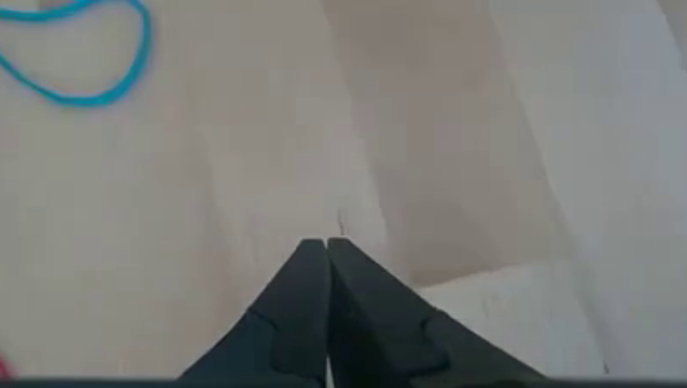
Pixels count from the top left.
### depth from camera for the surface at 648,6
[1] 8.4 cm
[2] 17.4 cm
[2] 17.4 cm

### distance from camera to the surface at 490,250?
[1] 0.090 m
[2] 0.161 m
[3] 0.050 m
[2] 0.161 m

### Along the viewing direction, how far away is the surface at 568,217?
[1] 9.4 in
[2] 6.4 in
[2] 6.4 in

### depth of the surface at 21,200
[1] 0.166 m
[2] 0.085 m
[1] 0.166 m

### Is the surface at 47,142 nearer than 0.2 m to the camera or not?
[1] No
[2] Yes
[2] Yes

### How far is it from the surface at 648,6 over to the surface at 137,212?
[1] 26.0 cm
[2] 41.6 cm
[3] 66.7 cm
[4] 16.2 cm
[4] 16.2 cm

